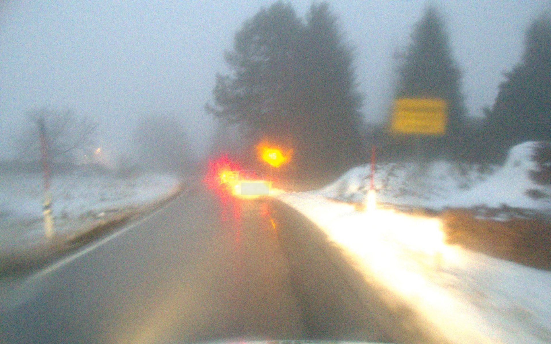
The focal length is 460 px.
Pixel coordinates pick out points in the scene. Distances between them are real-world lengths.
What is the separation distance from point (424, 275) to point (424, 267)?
57 cm

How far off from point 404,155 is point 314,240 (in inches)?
766

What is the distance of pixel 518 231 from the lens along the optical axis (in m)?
7.46

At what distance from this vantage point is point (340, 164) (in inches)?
1062

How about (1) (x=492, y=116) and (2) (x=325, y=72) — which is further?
(1) (x=492, y=116)

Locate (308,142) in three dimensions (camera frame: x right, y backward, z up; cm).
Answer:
(161, -2591, 145)

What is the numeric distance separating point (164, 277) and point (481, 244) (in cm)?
489

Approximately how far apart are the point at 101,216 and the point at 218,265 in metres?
7.68

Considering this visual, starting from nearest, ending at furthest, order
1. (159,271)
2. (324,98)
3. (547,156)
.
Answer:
(159,271)
(547,156)
(324,98)

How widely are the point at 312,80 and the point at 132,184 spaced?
1435 centimetres

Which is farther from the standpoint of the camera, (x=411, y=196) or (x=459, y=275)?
(x=411, y=196)

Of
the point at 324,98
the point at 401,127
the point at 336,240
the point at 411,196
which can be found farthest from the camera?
the point at 324,98

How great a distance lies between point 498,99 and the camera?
103 ft

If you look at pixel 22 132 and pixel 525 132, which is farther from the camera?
pixel 525 132

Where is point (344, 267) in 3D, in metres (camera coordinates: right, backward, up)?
(1.02, -7.31, -1.48)

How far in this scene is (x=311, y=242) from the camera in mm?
9552

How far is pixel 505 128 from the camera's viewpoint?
31.0 m

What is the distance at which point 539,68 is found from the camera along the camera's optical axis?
3126 centimetres

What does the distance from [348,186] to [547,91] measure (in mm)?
16980

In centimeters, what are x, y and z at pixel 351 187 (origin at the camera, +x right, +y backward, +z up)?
(311, -2006, -77)

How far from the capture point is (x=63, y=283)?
20.4 ft

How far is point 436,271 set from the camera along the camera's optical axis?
6.26m

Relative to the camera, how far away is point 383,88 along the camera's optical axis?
8.01 m
